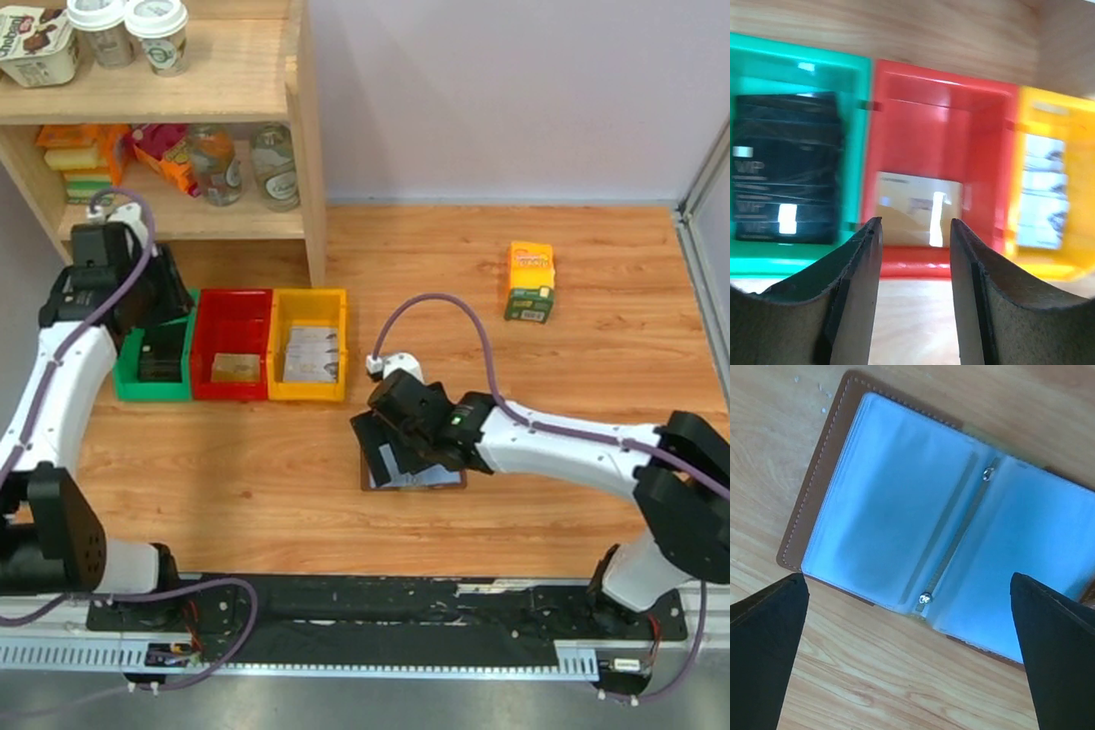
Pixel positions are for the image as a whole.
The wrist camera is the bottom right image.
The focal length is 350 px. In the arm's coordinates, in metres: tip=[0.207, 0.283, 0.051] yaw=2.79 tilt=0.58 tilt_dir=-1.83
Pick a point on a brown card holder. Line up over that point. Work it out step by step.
Brown card holder: at (811, 503)
Spot straight below the gripper: (900, 562)
Error right in the picture ≈ -0.045 m
Error up in the picture ≈ 0.028 m
Picture right, in the arm's axes = (cos(yaw), sin(yaw)) = (cos(2.79), sin(2.79)) = (-0.939, 0.344)
Picture up, in the arm's axes = (-sin(yaw), cos(yaw)) = (-0.344, -0.939)
Move = error right * picture right + error up * picture up = -0.045 * (-0.939, 0.344) + 0.028 * (-0.344, -0.939) = (0.033, -0.042) m
New position = tip + move = (0.207, 0.283) + (0.033, -0.042) = (0.240, 0.241) m
Distance to move = sqrt(0.033^2 + (-0.042)^2) = 0.053 m
Lined up already (within 0.02 m)? 0.053 >= 0.02, so no
